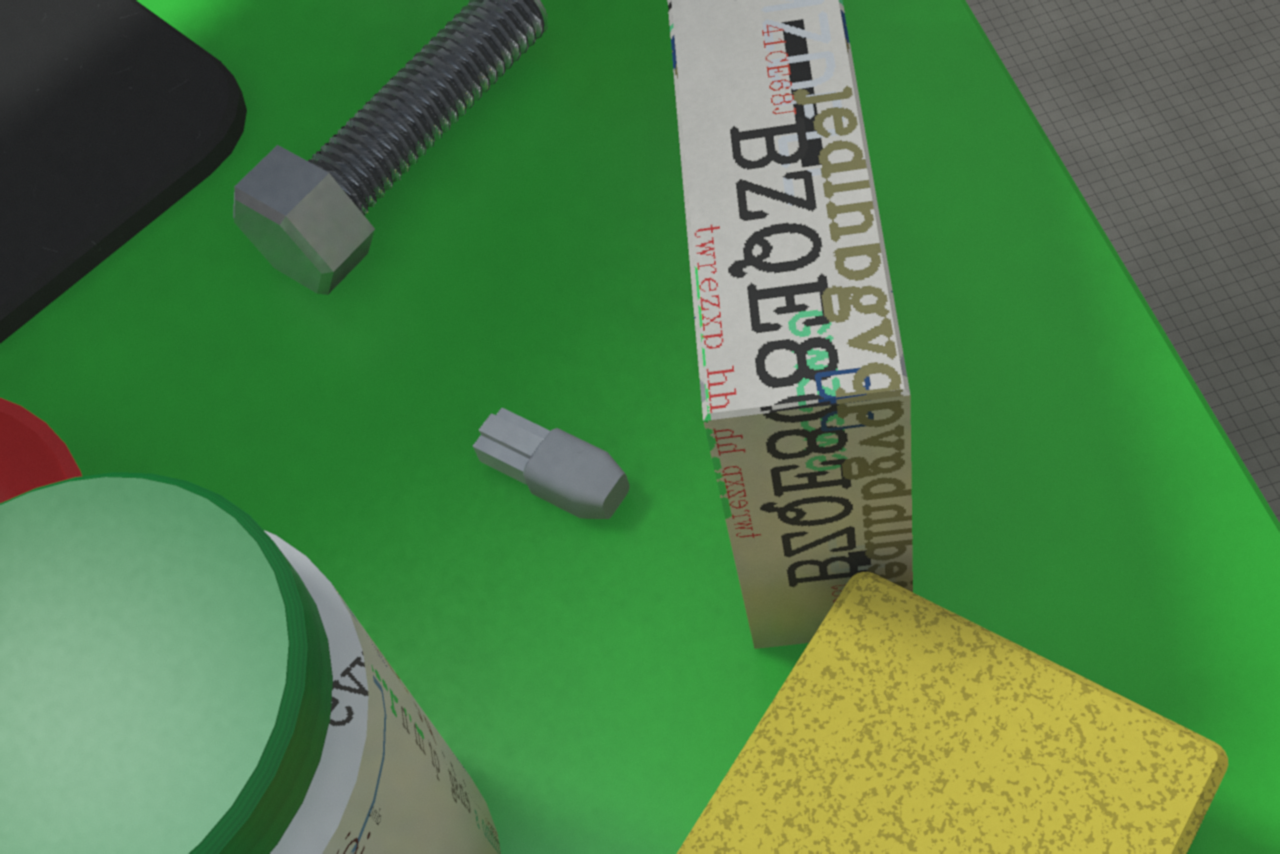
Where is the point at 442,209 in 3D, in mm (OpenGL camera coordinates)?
(-51, 56, -403)

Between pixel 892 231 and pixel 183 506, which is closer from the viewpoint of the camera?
pixel 183 506

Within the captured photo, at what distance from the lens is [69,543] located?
0.227m

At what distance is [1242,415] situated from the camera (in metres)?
1.186

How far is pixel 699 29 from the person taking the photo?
294 mm

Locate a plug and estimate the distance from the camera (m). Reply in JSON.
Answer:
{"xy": [553, 465], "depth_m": 0.342}

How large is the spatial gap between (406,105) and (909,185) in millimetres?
127

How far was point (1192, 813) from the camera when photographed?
0.259m

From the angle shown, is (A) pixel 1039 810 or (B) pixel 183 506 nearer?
(B) pixel 183 506

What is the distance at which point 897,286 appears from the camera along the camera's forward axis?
368mm

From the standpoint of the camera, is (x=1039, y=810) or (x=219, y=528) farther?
(x=1039, y=810)

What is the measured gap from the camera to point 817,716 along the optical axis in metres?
0.277

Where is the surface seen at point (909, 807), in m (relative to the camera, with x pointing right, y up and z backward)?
(0.046, -0.065, -0.266)

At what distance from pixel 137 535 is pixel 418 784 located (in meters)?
0.061

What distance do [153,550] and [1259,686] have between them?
210 mm

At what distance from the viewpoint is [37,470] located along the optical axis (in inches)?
13.97

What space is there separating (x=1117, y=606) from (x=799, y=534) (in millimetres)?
79

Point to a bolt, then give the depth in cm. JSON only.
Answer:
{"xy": [377, 146], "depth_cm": 38.7}

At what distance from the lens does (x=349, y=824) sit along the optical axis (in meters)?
0.222
